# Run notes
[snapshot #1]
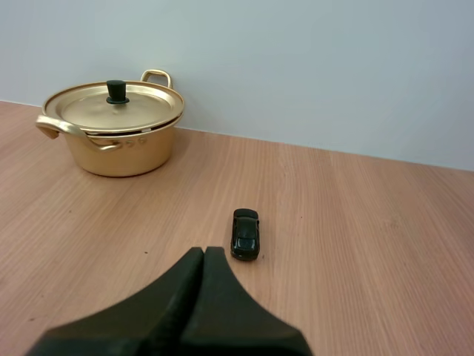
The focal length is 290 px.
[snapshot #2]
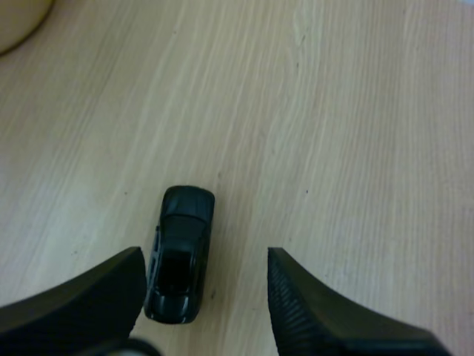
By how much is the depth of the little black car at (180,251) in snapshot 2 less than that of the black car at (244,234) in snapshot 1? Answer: 5.5 inches
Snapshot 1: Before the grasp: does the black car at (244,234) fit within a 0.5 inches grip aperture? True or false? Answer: false
